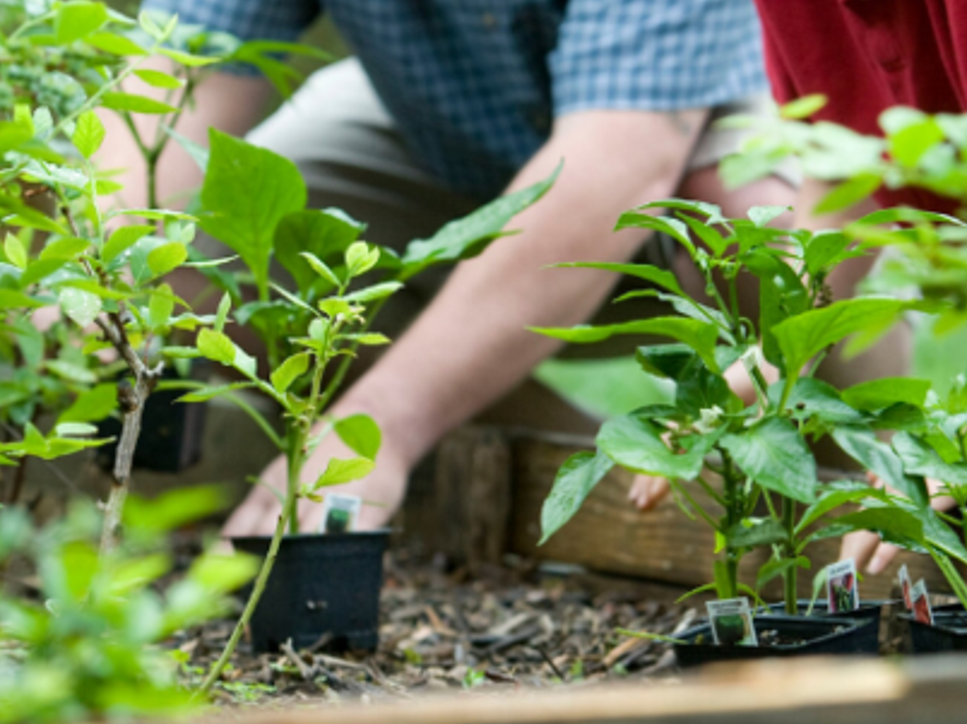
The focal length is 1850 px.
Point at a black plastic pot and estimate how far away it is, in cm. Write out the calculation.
Position in the image: (785, 624)
Opposite edges: (674, 648), (876, 631)
Size in the image = sqrt((876 - 674)^2 + (648 - 631)^2) = 203 px
Physical size ≈ 11.0 cm
Depth = focal length * physical size / size in the image = 1850 * 11.0 / 203 = 100.2 cm
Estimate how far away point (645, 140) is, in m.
1.451
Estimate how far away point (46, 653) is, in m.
0.750
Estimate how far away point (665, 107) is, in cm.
145.9
